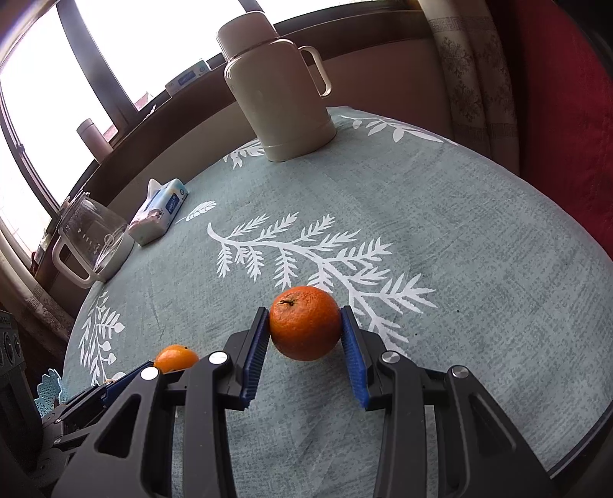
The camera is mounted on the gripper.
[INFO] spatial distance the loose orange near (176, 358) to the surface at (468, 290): 19.3 cm.
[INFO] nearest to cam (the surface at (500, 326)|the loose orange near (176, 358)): The surface at (500, 326).
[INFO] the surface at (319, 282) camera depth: 16.7 cm.
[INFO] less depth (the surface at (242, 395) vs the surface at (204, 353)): The surface at (242, 395).
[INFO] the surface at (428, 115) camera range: 64.2 cm.
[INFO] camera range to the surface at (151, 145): 50.7 cm.
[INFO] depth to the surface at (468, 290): 11.3 cm.
